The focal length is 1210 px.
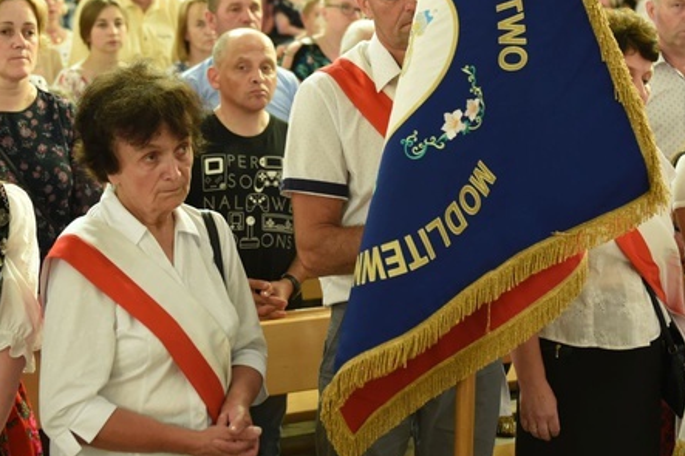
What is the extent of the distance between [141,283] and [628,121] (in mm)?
921

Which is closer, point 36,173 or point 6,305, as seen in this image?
point 6,305

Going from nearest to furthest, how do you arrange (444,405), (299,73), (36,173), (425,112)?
1. (425,112)
2. (444,405)
3. (36,173)
4. (299,73)

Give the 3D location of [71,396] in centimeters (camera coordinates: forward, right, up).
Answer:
(218, -49, -30)

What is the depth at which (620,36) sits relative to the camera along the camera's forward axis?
3.02m

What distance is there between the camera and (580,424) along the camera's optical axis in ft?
9.43

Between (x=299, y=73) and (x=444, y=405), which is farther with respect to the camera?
(x=299, y=73)

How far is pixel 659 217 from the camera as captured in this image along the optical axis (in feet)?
9.45

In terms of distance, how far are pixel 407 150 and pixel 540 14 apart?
327 mm

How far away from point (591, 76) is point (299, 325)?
52.5 inches

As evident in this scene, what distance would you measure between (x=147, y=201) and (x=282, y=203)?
127 cm

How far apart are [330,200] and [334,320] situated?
272 millimetres

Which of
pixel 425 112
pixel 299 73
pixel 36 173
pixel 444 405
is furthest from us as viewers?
pixel 299 73

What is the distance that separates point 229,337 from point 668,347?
118cm

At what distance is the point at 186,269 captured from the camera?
2.33m

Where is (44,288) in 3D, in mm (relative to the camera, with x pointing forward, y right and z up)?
(2299, -565, -114)

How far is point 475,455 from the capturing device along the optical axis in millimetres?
2708

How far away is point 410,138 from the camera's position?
2.12 meters

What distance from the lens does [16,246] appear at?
2476 mm

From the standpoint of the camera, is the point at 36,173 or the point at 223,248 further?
the point at 36,173

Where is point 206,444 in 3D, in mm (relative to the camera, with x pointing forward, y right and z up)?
(2233, -250, -397)

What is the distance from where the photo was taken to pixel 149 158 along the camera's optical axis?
2.27 meters

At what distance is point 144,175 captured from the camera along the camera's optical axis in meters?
2.27
